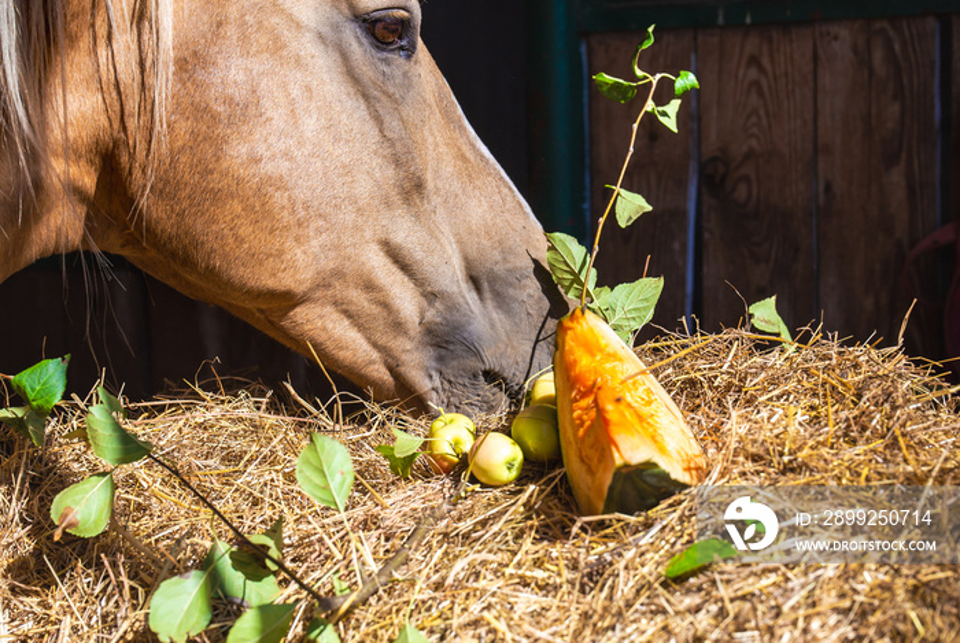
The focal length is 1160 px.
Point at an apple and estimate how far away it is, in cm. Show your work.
Location: (449, 440)
Edges: (436, 469), (461, 414)
Apparent size = √((461 - 436)² + (469 - 414)²) = 60 px
Real size ≈ 5.8 cm
Distance = focal length × real size / apparent size = 1160 × 5.8 / 60 = 112.1 cm
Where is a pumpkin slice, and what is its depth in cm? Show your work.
Location: (616, 422)
Edges: (572, 313), (654, 505)
Apparent size = √((654 - 572)² + (505 - 313)²) = 209 px
Real size ≈ 17.4 cm
Distance = focal length × real size / apparent size = 1160 × 17.4 / 209 = 96.6 cm
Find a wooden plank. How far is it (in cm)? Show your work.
Location: (874, 172)
Edges: (866, 339), (877, 21)
Apparent size = √((877 - 866)² + (339 - 21)²) = 318 px
Real size ≈ 48.3 cm
Distance = focal length × real size / apparent size = 1160 × 48.3 / 318 = 176.2 cm
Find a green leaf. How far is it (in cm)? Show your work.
Location: (325, 472)
Edges: (314, 433), (340, 512)
Apparent size = √((340 - 314)² + (512 - 433)²) = 83 px
Real size ≈ 6.8 cm
Distance = focal length × real size / apparent size = 1160 × 6.8 / 83 = 95.0 cm
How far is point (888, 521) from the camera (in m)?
0.877
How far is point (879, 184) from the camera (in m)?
1.761
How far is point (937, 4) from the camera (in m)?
1.699
